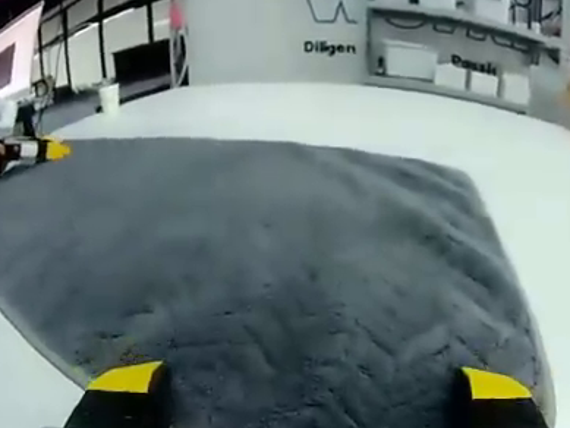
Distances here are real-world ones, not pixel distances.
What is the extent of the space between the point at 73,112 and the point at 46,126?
373 millimetres

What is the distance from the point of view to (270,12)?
2423 mm

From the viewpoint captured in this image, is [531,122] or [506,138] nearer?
[506,138]

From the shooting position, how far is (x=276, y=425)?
94 millimetres

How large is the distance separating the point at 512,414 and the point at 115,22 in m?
5.022

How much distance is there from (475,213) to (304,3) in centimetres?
281.1

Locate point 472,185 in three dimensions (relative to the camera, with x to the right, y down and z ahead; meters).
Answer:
(0.187, -0.031, 0.269)

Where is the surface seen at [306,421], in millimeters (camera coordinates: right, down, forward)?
(7, 76, 95)

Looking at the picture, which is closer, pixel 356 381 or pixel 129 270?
pixel 356 381

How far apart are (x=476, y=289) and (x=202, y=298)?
0.152 meters

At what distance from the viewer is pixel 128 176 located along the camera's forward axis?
311 millimetres

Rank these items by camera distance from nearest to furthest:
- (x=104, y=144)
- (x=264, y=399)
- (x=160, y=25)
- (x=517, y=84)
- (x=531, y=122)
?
(x=264, y=399)
(x=104, y=144)
(x=531, y=122)
(x=517, y=84)
(x=160, y=25)

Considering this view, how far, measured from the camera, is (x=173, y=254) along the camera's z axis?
0.619 feet

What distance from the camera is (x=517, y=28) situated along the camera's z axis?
137.4 centimetres

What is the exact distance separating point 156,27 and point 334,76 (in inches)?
99.65

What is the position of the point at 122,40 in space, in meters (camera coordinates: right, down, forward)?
(-2.325, -2.482, 3.452)

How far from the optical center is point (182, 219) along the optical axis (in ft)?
0.742

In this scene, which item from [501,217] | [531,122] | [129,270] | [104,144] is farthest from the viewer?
[531,122]

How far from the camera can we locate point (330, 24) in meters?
2.342

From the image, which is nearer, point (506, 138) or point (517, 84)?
point (506, 138)

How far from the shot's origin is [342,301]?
150mm

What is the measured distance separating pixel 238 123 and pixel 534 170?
0.463 metres

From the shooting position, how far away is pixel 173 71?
8.570ft
